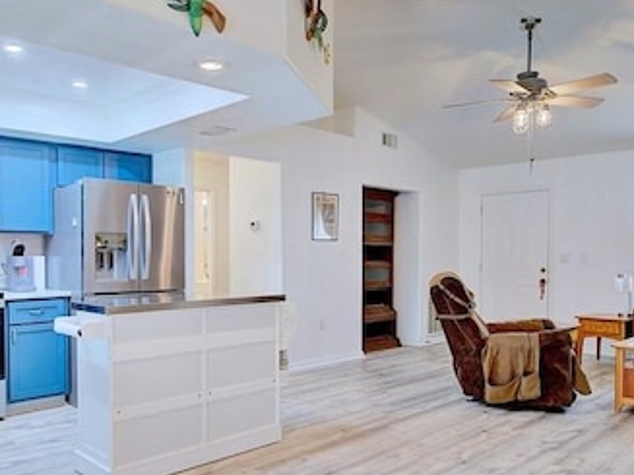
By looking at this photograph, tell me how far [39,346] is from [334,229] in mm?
3343

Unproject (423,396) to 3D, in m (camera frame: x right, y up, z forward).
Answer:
(0.90, -1.37, 4.91)

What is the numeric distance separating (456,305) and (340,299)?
2.08 meters

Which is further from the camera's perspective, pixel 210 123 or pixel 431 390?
pixel 431 390

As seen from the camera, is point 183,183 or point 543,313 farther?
point 543,313

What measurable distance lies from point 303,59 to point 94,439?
241 cm

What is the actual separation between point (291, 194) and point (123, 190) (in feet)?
6.27

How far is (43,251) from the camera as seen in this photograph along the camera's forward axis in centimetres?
485

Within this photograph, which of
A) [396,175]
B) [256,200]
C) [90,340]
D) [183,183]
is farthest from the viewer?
[396,175]

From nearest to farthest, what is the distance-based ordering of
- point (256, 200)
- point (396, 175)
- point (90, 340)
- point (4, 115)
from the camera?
point (90, 340) → point (4, 115) → point (256, 200) → point (396, 175)

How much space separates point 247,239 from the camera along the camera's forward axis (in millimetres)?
6207

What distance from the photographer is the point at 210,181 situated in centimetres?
685

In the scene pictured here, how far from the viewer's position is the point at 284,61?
2.95 metres

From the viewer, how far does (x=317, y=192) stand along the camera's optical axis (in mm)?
6259

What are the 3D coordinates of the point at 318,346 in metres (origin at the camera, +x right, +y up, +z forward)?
(0.00, -1.20, 6.22)

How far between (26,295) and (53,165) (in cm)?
119

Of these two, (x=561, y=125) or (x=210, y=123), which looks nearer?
(x=210, y=123)

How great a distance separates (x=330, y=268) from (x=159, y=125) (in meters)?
2.75

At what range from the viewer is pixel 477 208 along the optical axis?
8371mm

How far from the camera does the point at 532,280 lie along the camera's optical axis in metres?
7.90

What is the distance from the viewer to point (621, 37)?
4.88 meters

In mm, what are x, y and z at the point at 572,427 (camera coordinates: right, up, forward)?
(1797, -1355, 4134)

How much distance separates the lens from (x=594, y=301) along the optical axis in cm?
742
